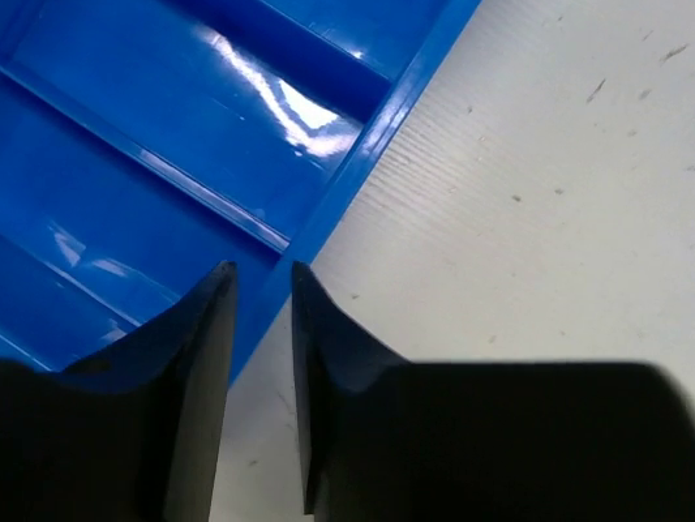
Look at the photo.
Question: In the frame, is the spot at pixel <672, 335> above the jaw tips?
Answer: no

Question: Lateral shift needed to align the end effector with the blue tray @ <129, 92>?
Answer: left by 76 mm

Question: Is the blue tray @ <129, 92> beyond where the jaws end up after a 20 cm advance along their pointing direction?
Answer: no

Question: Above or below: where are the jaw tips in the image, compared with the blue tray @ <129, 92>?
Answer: below

